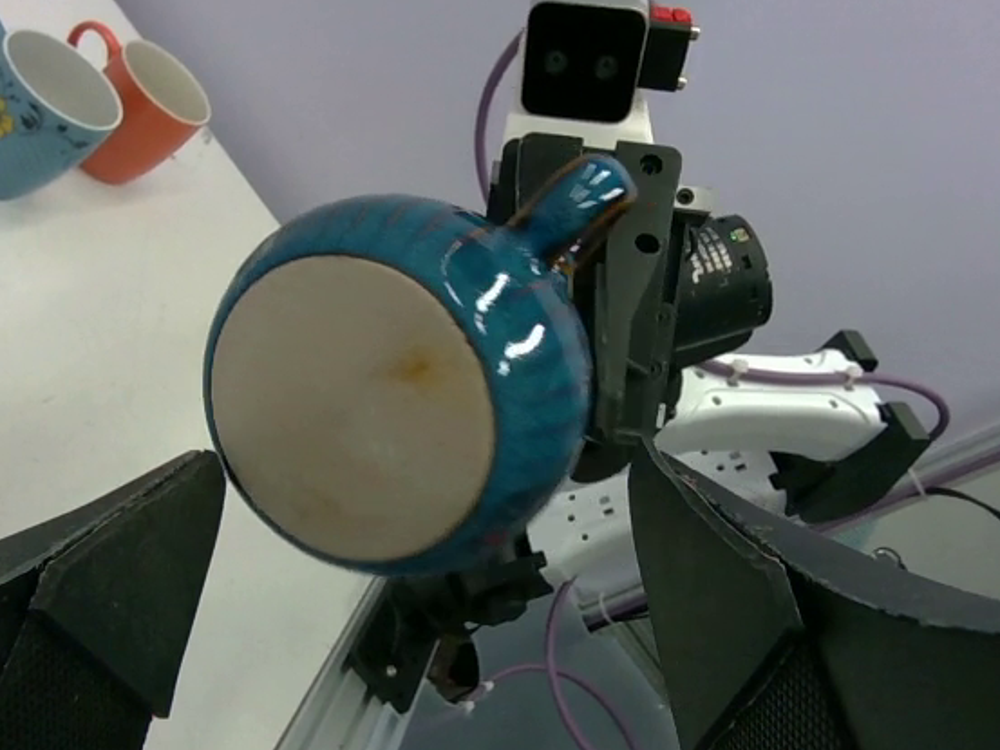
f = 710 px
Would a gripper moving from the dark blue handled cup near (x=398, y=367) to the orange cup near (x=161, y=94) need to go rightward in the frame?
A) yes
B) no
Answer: B
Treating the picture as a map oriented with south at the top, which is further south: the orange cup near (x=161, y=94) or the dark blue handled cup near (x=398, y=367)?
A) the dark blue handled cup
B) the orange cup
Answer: B
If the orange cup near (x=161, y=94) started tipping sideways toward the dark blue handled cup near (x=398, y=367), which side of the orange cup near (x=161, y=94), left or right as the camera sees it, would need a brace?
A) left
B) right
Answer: B
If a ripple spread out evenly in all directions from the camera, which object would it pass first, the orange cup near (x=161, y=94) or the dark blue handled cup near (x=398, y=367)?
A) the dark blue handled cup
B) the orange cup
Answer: A
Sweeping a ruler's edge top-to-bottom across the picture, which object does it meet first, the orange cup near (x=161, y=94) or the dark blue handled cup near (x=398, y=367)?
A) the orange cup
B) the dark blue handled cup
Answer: A
